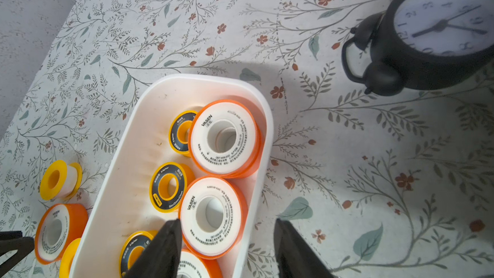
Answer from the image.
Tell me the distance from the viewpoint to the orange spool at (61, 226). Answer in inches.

About 10.8 in from the camera.

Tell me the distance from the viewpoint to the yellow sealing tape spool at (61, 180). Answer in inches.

About 11.7 in from the camera.

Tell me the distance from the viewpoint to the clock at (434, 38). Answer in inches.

About 6.6 in from the camera.

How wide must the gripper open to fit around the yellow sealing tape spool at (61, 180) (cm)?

Best guess: 6.1 cm.

